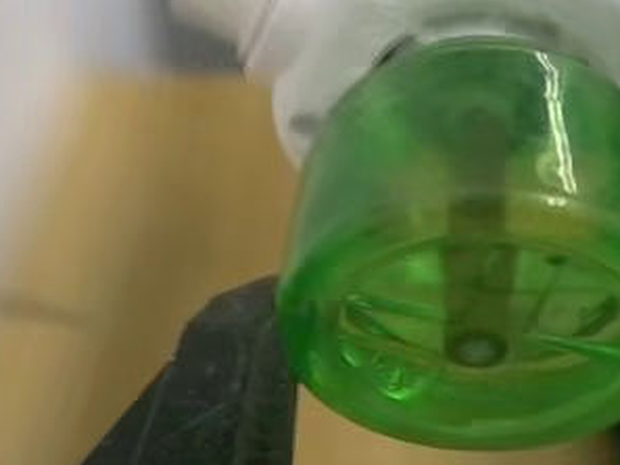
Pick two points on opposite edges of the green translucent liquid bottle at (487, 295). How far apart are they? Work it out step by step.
Physical size ≈ 4.3 cm
Endpoints: (487, 40), (487, 447)
Size in pixels = 447 - 40 = 407 px
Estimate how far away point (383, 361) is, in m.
0.082
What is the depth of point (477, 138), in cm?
7.7
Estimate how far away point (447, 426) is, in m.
0.086
